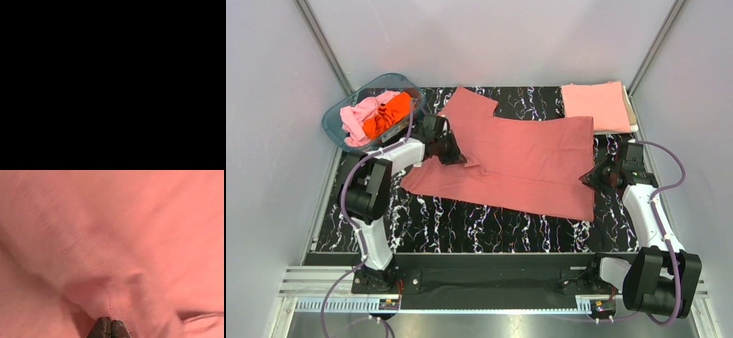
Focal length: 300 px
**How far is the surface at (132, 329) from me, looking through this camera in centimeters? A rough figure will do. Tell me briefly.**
Its depth is about 19 centimetres.

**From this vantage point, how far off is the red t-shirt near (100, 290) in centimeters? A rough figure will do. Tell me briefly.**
Depth: 17 centimetres.

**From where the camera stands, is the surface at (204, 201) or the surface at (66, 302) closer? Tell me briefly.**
Pretty sure it's the surface at (66, 302).

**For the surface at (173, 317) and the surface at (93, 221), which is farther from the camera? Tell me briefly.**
I think the surface at (173, 317).

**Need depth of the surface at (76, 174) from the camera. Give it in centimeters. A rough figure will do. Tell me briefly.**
Somewhere near 15 centimetres.

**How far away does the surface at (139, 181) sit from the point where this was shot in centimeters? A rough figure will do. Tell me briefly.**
Around 17 centimetres.

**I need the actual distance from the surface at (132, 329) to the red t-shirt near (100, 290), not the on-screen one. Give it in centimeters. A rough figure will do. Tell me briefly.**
~4 centimetres

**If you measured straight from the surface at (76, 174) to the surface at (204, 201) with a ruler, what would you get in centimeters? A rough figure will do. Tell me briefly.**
Somewhere around 10 centimetres.

